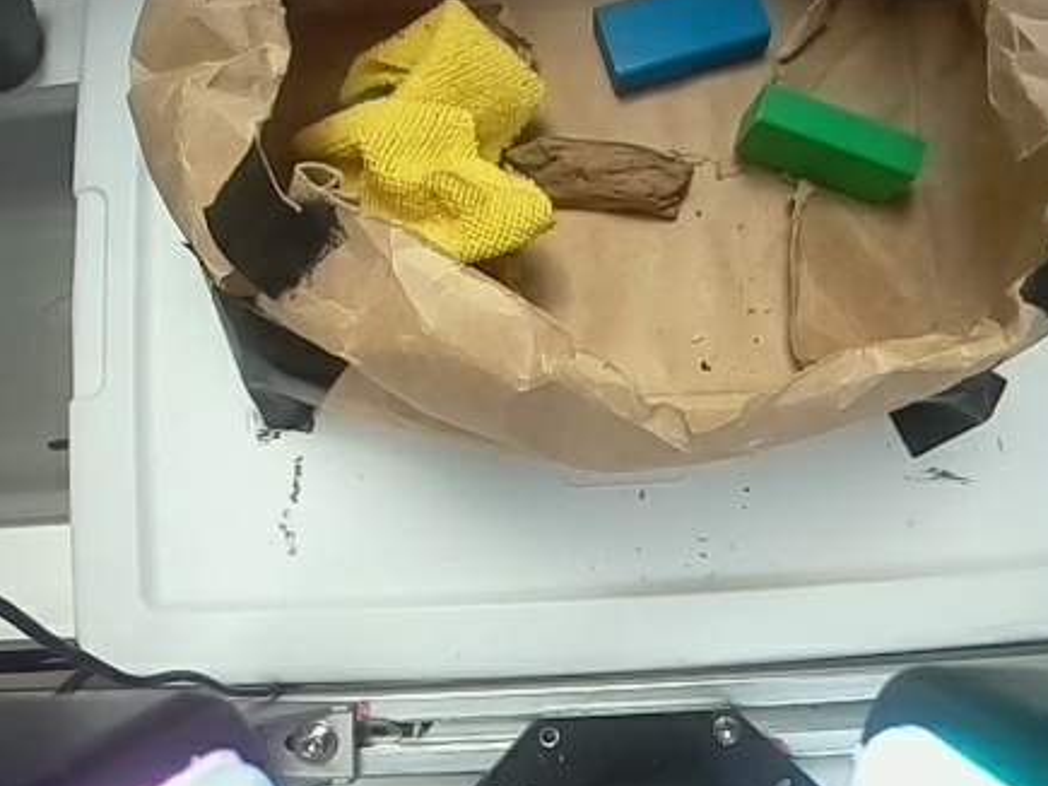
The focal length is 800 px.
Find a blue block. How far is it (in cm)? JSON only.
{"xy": [697, 27], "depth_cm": 28.6}
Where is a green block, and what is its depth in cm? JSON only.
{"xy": [798, 136], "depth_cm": 26.5}
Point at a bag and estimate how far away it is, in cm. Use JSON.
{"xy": [786, 312], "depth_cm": 29.0}
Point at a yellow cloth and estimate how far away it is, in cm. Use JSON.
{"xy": [417, 150], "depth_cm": 24.2}
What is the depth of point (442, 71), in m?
0.254
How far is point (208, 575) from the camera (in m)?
0.287
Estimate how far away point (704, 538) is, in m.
0.283
